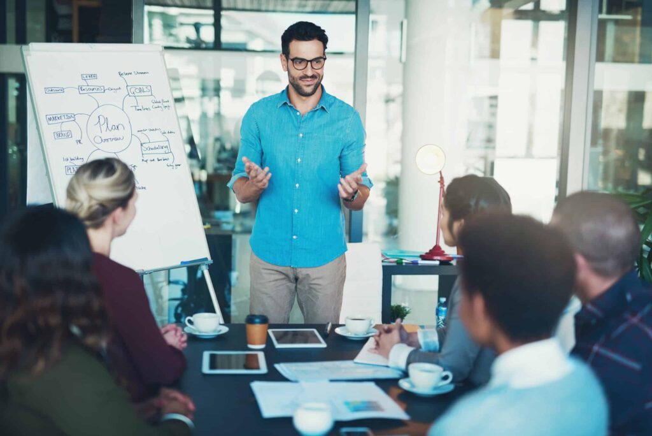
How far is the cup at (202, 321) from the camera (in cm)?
307.2
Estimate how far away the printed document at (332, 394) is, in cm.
240.7
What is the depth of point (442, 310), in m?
4.471
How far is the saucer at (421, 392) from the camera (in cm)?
251.3
